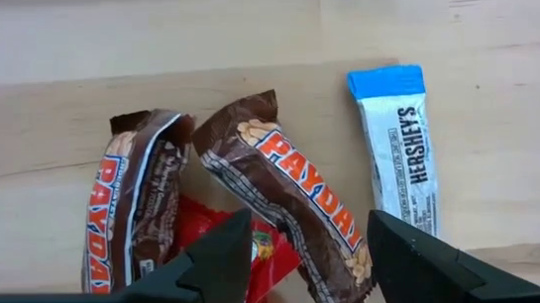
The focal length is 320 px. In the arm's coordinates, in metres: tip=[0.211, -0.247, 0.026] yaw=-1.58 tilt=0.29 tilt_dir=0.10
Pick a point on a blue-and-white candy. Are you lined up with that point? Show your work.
Blue-and-white candy: at (400, 146)
Spot straight below the gripper: (318, 223)
Gap right in the picture ≈ 0.034 m
Gap up in the picture ≈ 0.028 m
Picture right, in the arm's axes = (cos(yaw), sin(yaw)) = (cos(-1.58), sin(-1.58)) = (-0.009, -1.000)
Picture up, in the arm's axes = (-sin(yaw), cos(yaw)) = (1.000, -0.009)
Move = gap right * picture right + gap up * picture up = 0.034 * (-0.009, -1.000) + 0.028 * (1.000, -0.009) = (0.028, -0.034) m
Goal = tip + move = (0.211, -0.247) + (0.028, -0.034) = (0.239, -0.281) m
Length of the move = sqrt(0.028^2 + (-0.034)^2) = 0.044 m
Lined up (within 0.02 m)? 0.044 >= 0.02, so no
